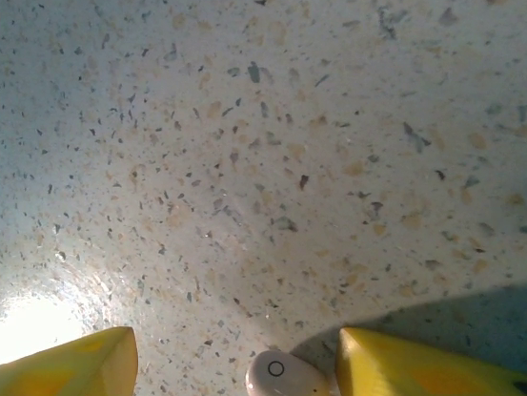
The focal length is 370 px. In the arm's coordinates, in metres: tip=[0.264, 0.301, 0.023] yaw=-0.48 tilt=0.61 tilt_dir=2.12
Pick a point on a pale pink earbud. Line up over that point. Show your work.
Pale pink earbud: at (292, 389)
Spot straight below the gripper: (261, 323)
Gap right in the picture: about 0.014 m
Gap up in the picture: about -0.010 m
Picture right, in the arm's axes = (cos(yaw), sin(yaw)) = (cos(-0.48), sin(-0.48)) = (0.887, -0.462)
Picture up, in the arm's axes = (-sin(yaw), cos(yaw)) = (0.462, 0.887)
Move = gap right * picture right + gap up * picture up = 0.014 * (0.887, -0.462) + (-0.010) * (0.462, 0.887) = (0.008, -0.015) m
Target = tip + move = (0.264, 0.301) + (0.008, -0.015) = (0.272, 0.286) m
Distance to move = sqrt(0.008^2 + (-0.015)^2) = 0.017 m
Already lined up (within 0.02 m)? 0.017 < 0.02, so yes
